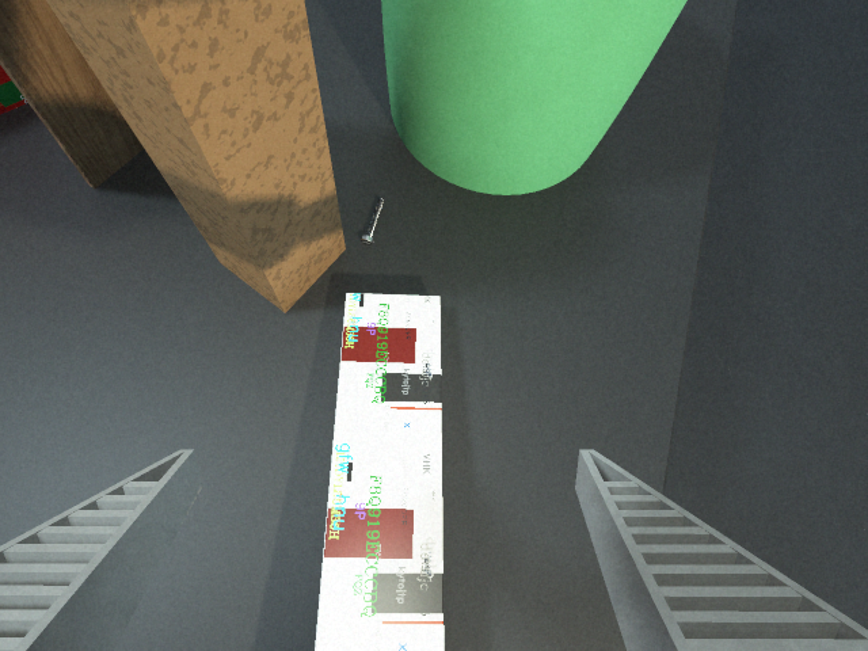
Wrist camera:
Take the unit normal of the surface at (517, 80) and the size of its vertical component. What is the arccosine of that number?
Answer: ~89 degrees
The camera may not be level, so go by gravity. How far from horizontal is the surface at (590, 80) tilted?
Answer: ~89 degrees
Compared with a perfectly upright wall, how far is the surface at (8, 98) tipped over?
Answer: ~0 degrees
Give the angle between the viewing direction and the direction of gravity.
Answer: ~20 degrees
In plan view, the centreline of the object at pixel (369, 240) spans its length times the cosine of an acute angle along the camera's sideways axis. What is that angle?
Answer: ~75 degrees
